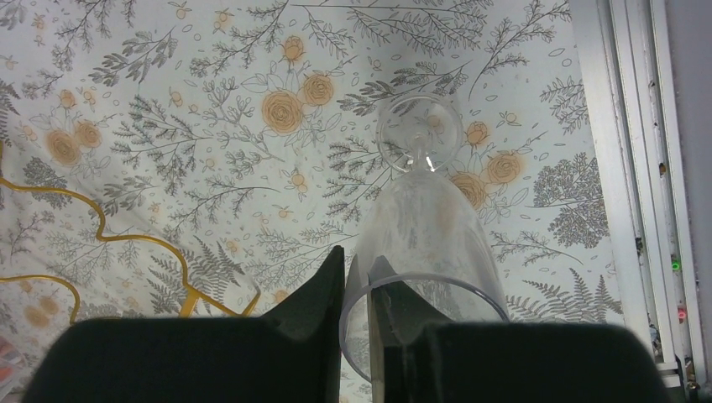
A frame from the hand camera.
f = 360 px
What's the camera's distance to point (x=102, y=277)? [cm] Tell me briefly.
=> The camera is separated from point (x=102, y=277) by 45.8 centimetres.
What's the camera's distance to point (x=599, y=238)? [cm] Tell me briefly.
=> The camera is separated from point (x=599, y=238) by 32.3 centimetres.
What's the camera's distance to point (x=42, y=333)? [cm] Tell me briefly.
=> The camera is separated from point (x=42, y=333) by 52.4 centimetres.
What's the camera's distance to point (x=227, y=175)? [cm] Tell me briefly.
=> The camera is separated from point (x=227, y=175) by 36.8 centimetres.
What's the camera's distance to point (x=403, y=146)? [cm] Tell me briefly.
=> The camera is separated from point (x=403, y=146) by 32.2 centimetres.
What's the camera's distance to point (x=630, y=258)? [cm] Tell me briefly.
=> The camera is separated from point (x=630, y=258) by 33.3 centimetres.
